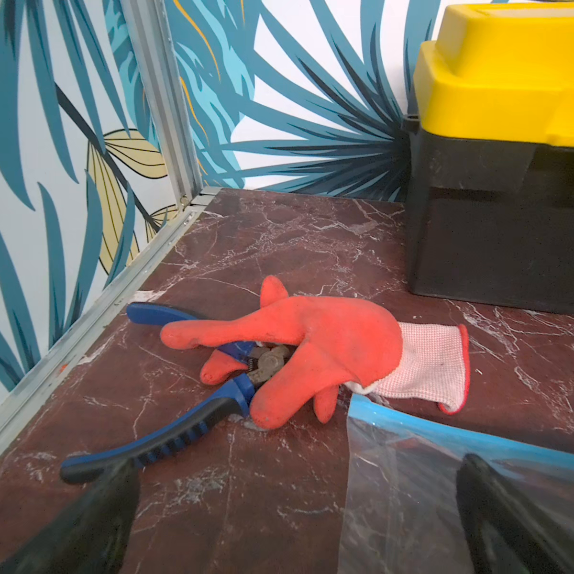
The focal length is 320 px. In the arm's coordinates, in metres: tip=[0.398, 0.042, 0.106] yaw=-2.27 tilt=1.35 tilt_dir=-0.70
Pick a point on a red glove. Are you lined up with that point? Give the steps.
Red glove: pixel (344, 331)
Spot straight below the gripper: (295, 559)
Offset right in the picture ≈ 0.032 m
Offset up in the picture ≈ 0.107 m
Picture right, in the arm's axes = (cos(yaw), sin(yaw)) = (cos(-2.27), sin(-2.27)) = (-0.644, -0.765)
Picture up, in the arm's axes = (-sin(yaw), cos(yaw)) = (0.765, -0.644)
Move = offset right × picture right + offset up × picture up = 0.032 × (-0.644, -0.765) + 0.107 × (0.765, -0.644) = (0.061, -0.093) m
Goal = tip + move = (0.398, 0.042) + (0.061, -0.093) = (0.459, -0.051) m
Distance to move = √(0.061² + (-0.093)²) = 0.111 m
Lined up (within 0.02 m)? 0.111 ≥ 0.02, so no
